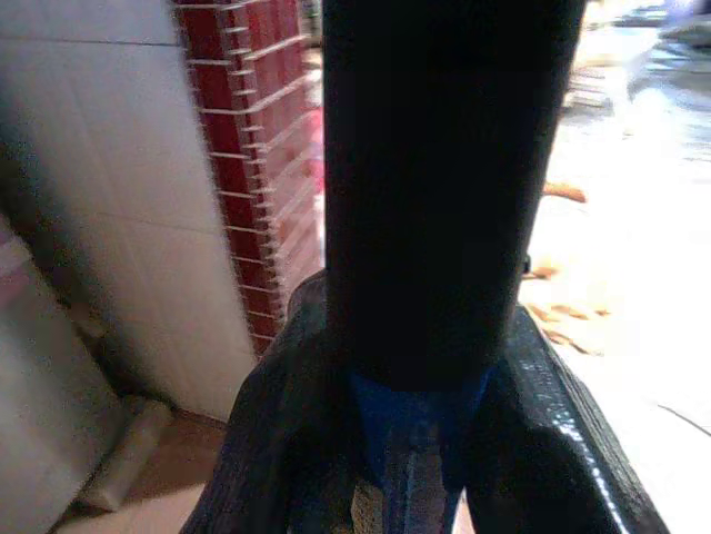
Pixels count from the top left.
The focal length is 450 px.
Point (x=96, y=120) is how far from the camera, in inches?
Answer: 21.5 inches
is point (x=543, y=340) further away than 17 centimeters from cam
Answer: no
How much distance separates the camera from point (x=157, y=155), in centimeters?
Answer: 54.6 centimeters
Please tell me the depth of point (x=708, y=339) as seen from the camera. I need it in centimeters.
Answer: 105.1 centimeters
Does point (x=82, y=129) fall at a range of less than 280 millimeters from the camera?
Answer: no
